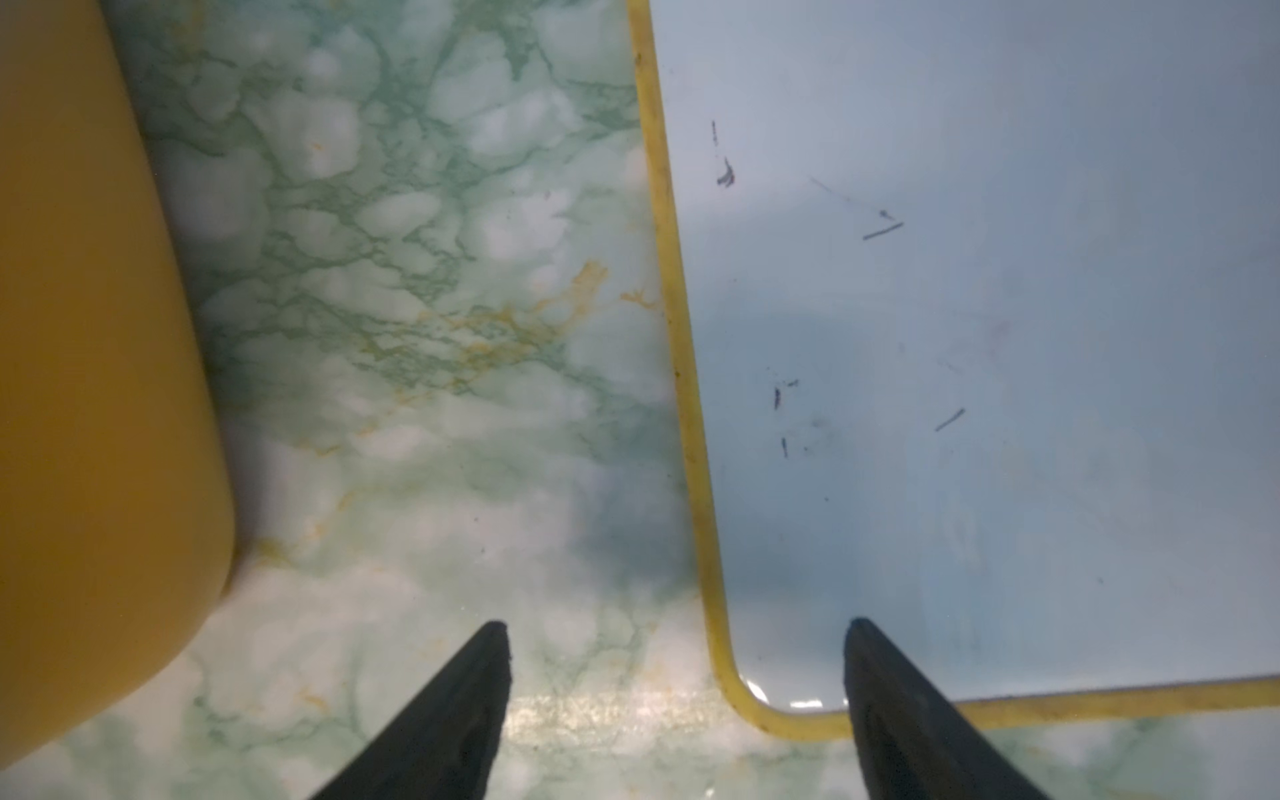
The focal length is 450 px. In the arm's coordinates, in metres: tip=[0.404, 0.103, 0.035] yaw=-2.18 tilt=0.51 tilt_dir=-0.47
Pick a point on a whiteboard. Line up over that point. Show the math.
Whiteboard: pixel (980, 190)
Going straight down, the gripper lands at: (669, 606)
Gap right in the image ~ 0.073 m
Gap up in the image ~ 0.098 m
Image right, in the arm's axes = (cos(yaw), sin(yaw)) = (cos(-2.18), sin(-2.18)) = (-0.572, -0.820)
Image up, in the arm's axes = (-sin(yaw), cos(yaw)) = (0.820, -0.572)
Move = gap right * image right + gap up * image up = 0.073 * (-0.572, -0.820) + 0.098 * (0.820, -0.572) = (0.039, -0.116) m
Target = tip + move = (0.404, 0.103) + (0.039, -0.116) = (0.443, -0.013) m
Distance to move = sqrt(0.039**2 + (-0.116)**2) = 0.122 m
Lined up already (within 0.02 m)? 0.122 >= 0.02, so no
